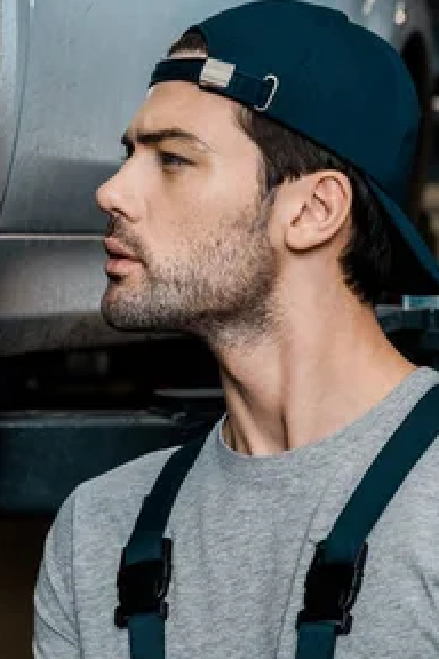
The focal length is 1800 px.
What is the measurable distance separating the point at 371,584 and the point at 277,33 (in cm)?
53

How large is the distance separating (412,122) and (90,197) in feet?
1.59

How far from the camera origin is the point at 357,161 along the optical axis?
5.51 feet

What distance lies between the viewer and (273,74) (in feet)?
5.51

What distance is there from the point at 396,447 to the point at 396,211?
10.5 inches

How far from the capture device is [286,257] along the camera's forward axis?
1.69 metres

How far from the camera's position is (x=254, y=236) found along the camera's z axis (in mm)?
1683

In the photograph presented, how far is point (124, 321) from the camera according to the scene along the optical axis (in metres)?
1.69

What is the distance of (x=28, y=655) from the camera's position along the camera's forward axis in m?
4.26

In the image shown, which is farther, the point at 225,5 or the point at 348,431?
the point at 225,5

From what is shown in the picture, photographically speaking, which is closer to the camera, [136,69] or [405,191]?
[405,191]

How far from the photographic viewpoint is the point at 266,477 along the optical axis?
1635 mm

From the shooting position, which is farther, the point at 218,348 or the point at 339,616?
the point at 218,348

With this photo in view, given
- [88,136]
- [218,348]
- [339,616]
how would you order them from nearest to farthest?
[339,616], [218,348], [88,136]

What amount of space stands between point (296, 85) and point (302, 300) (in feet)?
0.65

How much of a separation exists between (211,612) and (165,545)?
0.25ft

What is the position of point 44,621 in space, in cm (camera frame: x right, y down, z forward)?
(-17, 28, 174)

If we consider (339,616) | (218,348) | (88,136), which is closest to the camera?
(339,616)

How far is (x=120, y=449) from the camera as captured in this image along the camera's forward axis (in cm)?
210

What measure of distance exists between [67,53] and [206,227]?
38 cm

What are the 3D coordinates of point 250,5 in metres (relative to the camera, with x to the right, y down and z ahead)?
(0.03, -0.31, 1.72)

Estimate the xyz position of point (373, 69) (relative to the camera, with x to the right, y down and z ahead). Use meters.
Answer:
(0.14, -0.24, 1.70)

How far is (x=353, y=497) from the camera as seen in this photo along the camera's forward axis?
1.50 m
